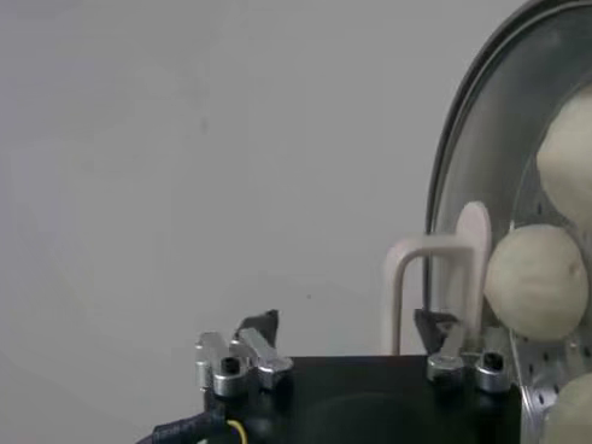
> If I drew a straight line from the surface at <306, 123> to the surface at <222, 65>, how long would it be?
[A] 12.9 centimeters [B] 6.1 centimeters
A
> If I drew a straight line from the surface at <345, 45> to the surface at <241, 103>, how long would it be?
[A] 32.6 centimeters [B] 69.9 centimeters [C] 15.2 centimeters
C
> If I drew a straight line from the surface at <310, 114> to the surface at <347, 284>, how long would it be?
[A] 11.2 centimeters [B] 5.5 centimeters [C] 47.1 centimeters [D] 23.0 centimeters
D
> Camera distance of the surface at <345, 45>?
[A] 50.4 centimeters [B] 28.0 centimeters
A
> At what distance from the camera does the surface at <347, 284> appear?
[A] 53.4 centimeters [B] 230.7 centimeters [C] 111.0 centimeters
A
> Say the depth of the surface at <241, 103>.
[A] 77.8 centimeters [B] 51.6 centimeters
B
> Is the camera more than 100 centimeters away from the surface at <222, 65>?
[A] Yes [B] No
B
